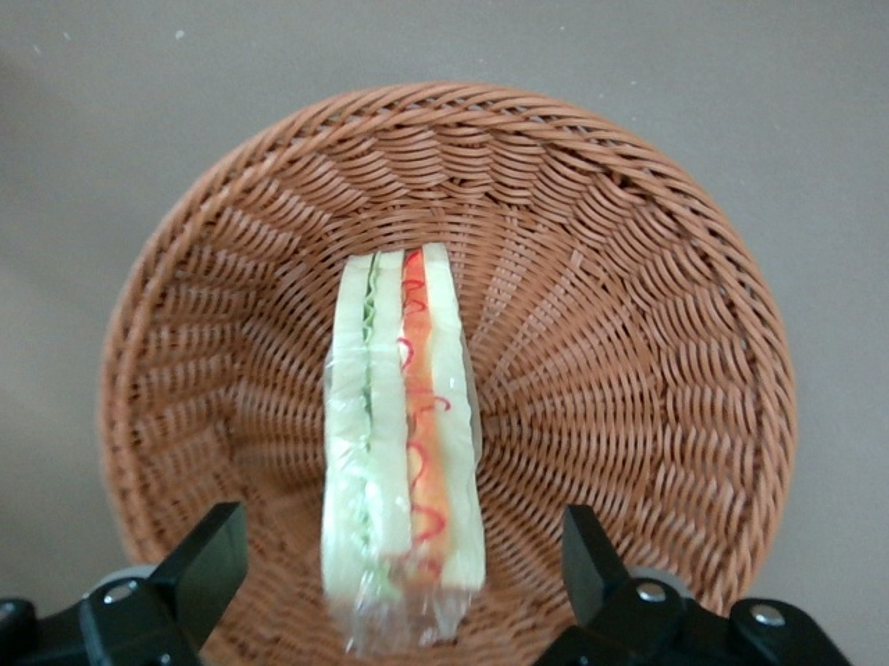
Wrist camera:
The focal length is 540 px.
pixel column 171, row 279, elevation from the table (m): 0.051
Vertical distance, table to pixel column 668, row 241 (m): 0.040
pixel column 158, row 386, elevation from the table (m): 0.043
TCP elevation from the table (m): 0.119
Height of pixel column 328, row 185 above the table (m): 0.033
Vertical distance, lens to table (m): 0.274
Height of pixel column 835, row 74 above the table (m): 0.000
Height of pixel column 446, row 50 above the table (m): 0.000
